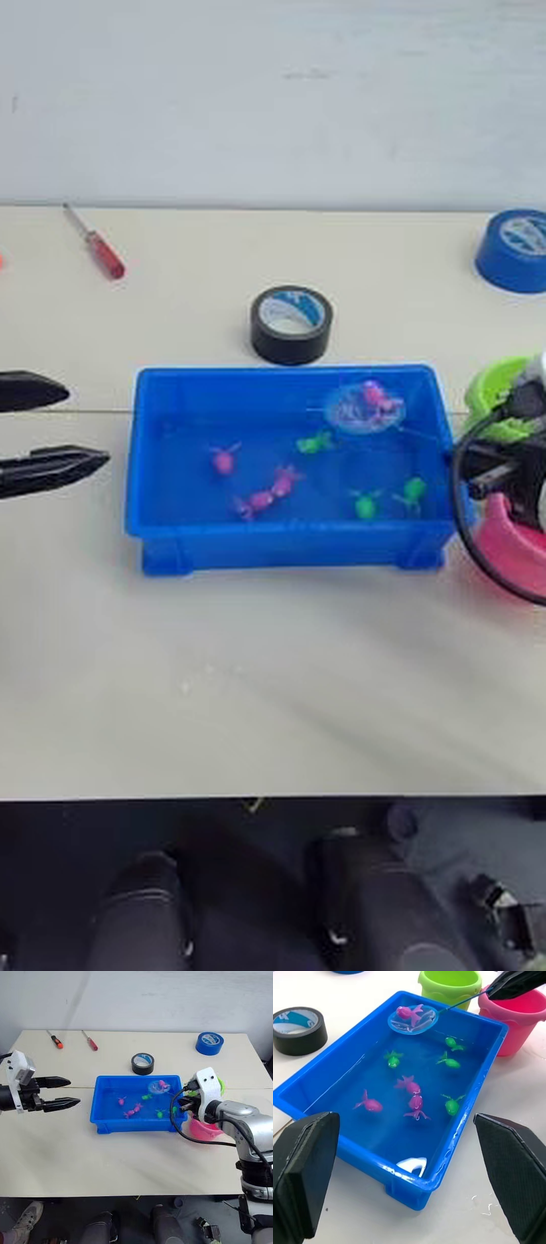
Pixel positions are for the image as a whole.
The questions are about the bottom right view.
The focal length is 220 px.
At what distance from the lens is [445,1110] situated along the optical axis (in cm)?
30.2

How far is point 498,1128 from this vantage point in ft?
0.263

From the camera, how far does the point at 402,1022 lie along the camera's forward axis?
32.9 centimetres

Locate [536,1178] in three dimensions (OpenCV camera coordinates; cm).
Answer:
(3.5, 1.9, 6.2)

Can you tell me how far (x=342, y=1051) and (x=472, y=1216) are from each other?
25.4cm

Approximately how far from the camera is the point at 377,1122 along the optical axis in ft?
0.927

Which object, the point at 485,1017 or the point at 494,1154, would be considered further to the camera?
the point at 485,1017

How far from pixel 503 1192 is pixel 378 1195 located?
0.192 meters

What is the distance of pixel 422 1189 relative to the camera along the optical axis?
7.20 inches

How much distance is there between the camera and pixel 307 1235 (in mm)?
65

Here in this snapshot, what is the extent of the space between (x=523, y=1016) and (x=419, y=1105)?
221 mm

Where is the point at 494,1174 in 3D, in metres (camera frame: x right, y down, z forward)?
(0.031, 0.025, 0.084)

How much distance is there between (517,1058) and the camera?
0.431 meters

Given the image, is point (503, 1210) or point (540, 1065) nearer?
point (503, 1210)

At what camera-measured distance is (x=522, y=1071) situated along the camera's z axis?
0.409 metres

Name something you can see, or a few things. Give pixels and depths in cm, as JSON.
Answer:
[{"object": "round pink plastic bucket", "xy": [514, 1013], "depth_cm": 34.9}]

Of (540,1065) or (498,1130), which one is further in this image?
(540,1065)

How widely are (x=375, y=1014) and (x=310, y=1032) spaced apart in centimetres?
11.4
